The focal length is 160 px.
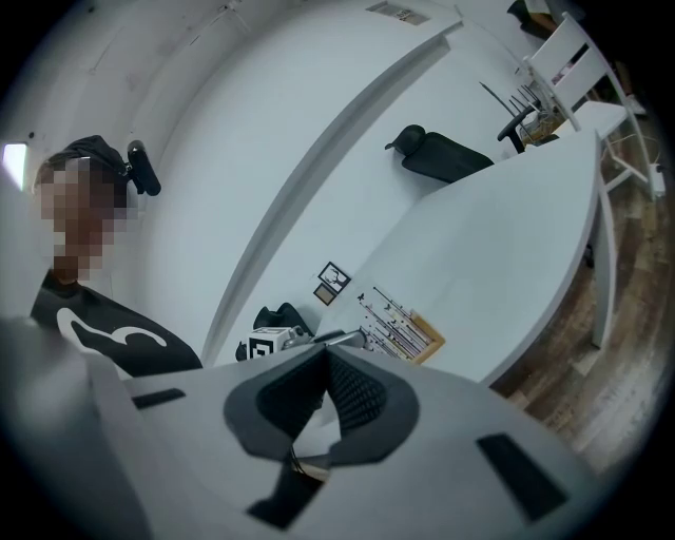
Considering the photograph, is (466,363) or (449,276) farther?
(449,276)

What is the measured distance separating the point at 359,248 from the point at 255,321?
926 millimetres

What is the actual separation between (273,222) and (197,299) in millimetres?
1007

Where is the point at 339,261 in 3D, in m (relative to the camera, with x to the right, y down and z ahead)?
(0.025, -0.052, 1.060)

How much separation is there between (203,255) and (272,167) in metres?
0.87

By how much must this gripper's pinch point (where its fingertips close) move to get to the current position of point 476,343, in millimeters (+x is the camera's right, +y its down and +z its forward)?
(187, 42, 47)

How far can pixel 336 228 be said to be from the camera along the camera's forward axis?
1.01 metres

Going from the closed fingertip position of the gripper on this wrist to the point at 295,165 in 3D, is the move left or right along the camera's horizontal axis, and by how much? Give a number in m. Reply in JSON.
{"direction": "left", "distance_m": 0.223}

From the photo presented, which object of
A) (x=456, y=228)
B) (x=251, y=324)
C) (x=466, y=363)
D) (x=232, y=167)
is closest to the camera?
(x=466, y=363)

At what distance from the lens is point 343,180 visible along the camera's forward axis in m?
0.94

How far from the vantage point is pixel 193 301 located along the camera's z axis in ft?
3.85

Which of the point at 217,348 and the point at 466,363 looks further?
the point at 217,348

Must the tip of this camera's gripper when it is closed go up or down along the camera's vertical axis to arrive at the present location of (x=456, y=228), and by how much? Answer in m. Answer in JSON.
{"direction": "up", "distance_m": 0.163}

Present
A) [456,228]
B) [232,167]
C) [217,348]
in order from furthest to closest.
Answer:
[217,348] > [232,167] > [456,228]

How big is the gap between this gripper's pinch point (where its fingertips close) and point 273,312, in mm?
1080

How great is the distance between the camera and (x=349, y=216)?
987 millimetres

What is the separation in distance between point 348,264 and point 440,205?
2.129ft

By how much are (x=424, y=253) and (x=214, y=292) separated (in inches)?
56.40

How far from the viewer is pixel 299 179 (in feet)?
3.10

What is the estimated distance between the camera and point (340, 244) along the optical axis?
1.03m

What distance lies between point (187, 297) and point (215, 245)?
0.71 m

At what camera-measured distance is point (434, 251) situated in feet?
1.32

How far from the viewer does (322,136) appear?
77.7cm

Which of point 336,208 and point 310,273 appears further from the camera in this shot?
point 310,273

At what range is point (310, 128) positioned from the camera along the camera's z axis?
0.76 meters

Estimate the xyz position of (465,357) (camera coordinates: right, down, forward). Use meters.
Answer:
(0.166, 0.112, 0.154)

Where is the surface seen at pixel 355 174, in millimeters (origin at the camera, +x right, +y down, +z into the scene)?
(130, -596, 918)
